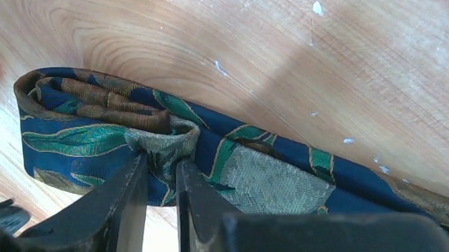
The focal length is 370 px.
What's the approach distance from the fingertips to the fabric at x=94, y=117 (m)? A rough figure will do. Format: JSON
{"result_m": 0.01}
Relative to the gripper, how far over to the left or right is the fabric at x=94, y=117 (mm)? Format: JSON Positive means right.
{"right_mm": -25}
